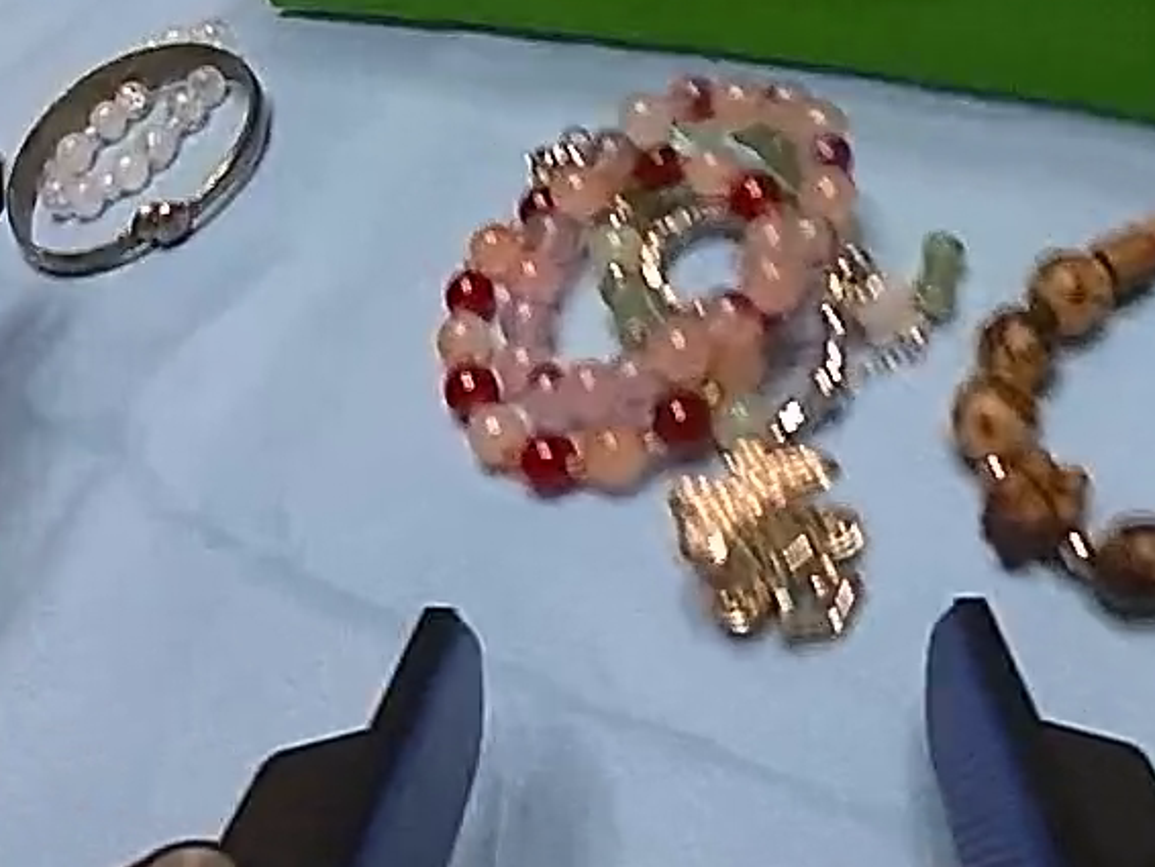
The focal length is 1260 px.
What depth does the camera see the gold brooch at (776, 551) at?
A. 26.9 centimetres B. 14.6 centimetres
B

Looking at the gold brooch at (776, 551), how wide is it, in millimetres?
20 millimetres

